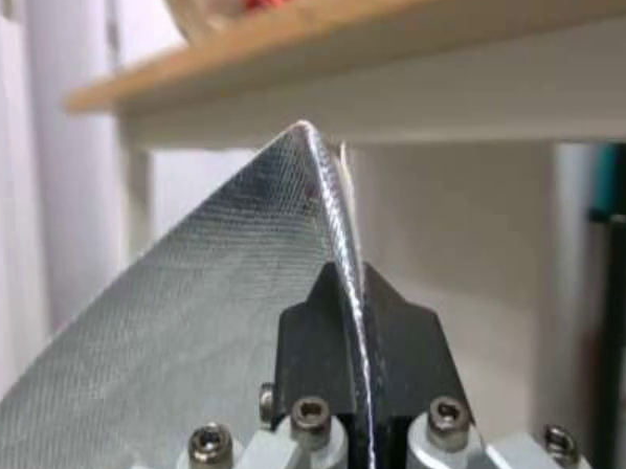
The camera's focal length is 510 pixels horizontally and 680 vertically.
sensor-to-point at (495, 93) distance: 322 millimeters.
lens-to-point at (526, 319) distance: 944 millimeters.
depth at the point at (403, 88): 381 millimeters.
far object the point at (473, 260) vs the point at (113, 56): The point at (113, 56).
the point at (13, 128) camera distance: 1074 millimeters.
the point at (488, 278) depth (from camera): 1000 millimeters.
